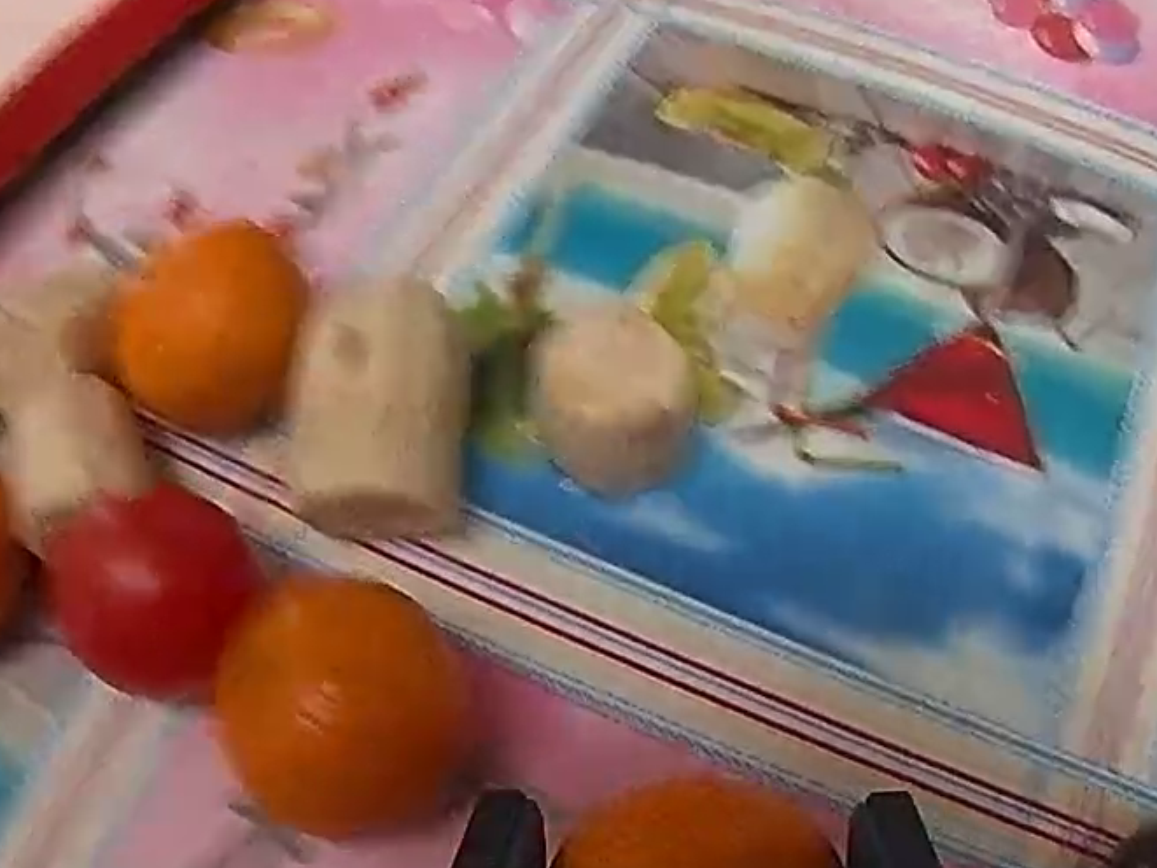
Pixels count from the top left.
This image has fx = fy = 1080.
Pushing the beige chunk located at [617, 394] away from the tomato located at [149, 576]: right or left, camera view?
=> right
Would sliding the tomato located at [149, 576] rightward in the image start closing the horizontal gap to the beige chunk?
=> yes
If you rotated this photo by 180 degrees, would the beige chunk be the lower of the two, compared with the tomato located at [149, 576]?
=> yes
